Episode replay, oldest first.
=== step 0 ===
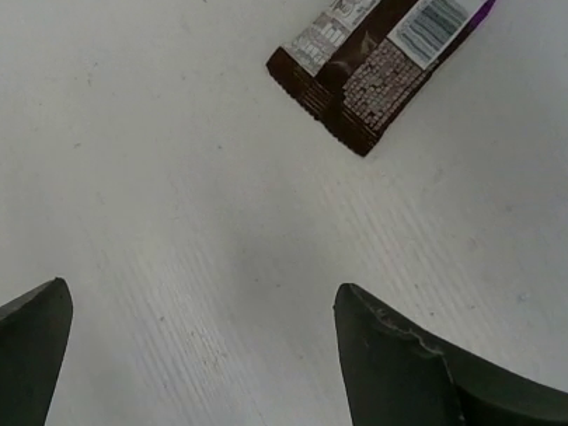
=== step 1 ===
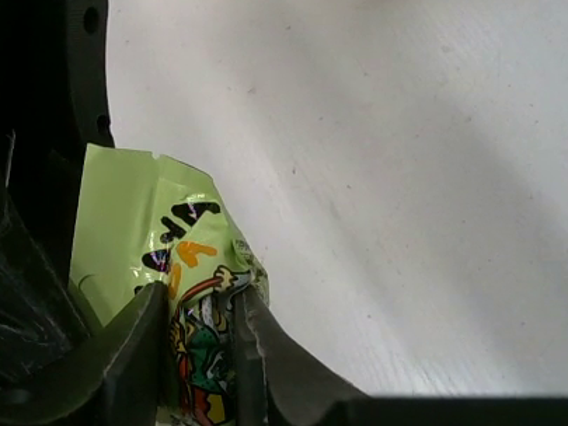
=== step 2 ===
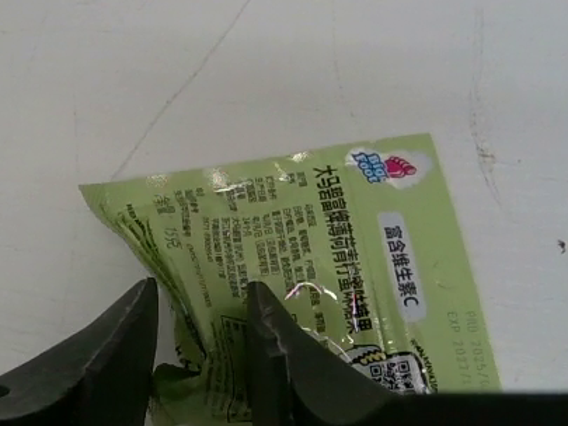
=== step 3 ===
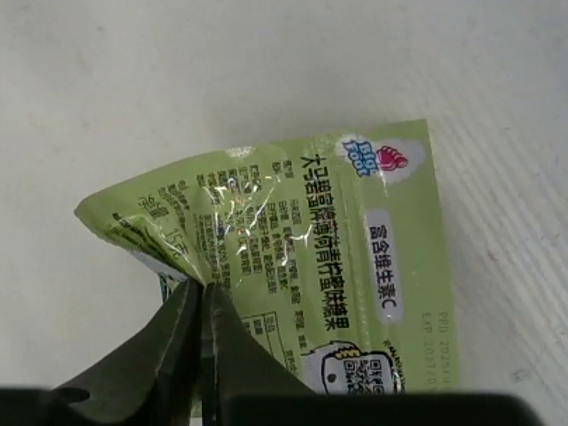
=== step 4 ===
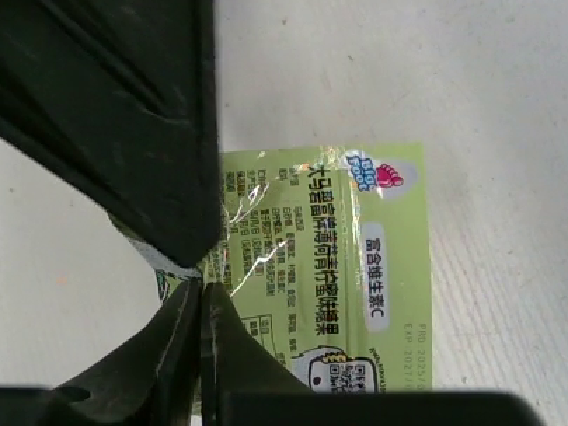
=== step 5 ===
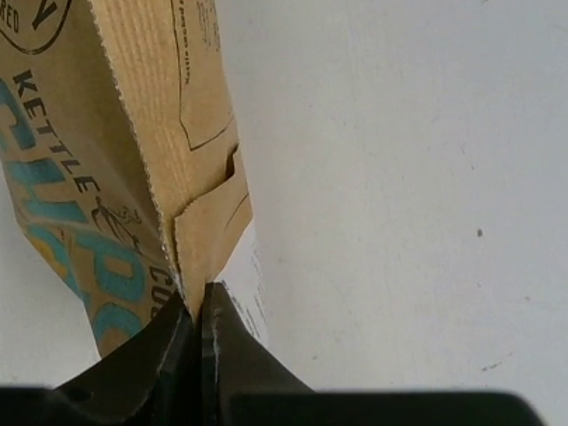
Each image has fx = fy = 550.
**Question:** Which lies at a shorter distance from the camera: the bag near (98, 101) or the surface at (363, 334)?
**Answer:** The bag near (98, 101), it seems.

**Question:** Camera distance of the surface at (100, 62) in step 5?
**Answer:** The camera is 0.107 m from the surface at (100, 62) in step 5.

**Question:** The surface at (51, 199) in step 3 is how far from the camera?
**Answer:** 0.223 m.

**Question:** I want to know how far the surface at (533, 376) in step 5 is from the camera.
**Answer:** Approximately 0.485 m.

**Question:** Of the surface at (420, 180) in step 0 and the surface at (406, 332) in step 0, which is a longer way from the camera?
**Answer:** The surface at (420, 180) in step 0, I'd say.

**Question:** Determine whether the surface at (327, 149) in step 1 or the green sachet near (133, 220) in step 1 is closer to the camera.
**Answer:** It's the green sachet near (133, 220) in step 1.

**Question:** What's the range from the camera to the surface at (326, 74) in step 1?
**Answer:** 0.332 m from the camera.

